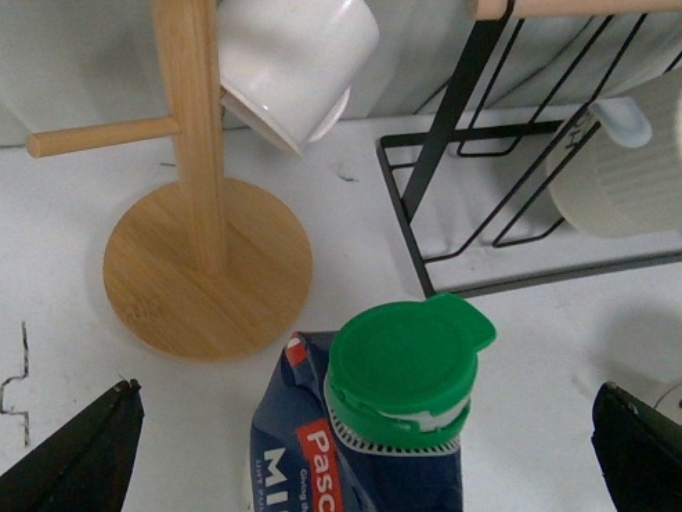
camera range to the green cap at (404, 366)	11.2 centimetres
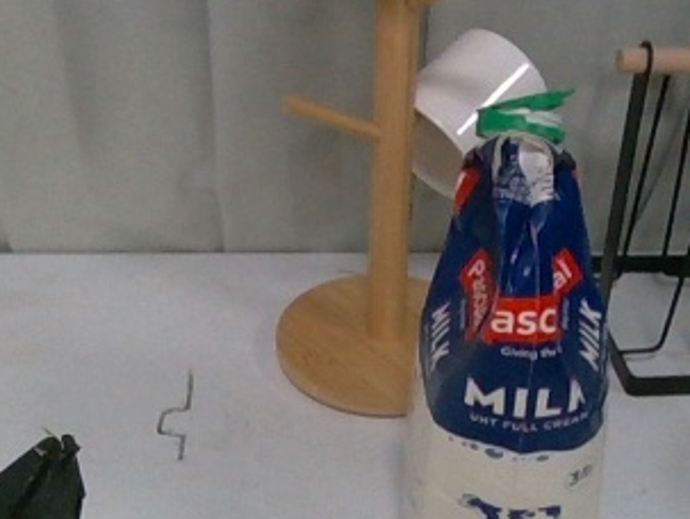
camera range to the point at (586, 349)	30.1 centimetres
